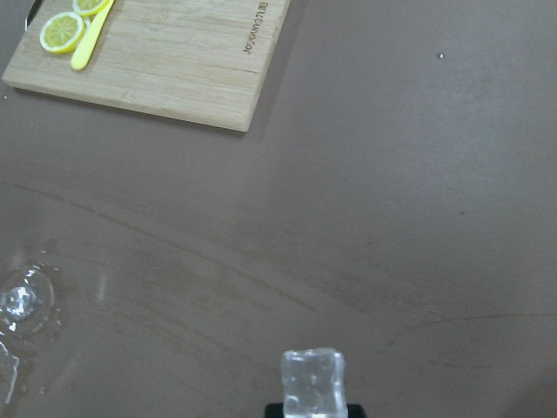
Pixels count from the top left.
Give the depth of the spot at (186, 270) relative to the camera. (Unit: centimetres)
40.2 centimetres
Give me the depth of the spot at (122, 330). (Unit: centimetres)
39.5 centimetres
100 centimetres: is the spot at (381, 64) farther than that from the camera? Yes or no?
No
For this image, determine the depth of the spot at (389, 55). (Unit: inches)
17.1 inches
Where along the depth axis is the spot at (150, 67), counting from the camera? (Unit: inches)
18.2 inches
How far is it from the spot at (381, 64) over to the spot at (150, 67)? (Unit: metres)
0.260 metres
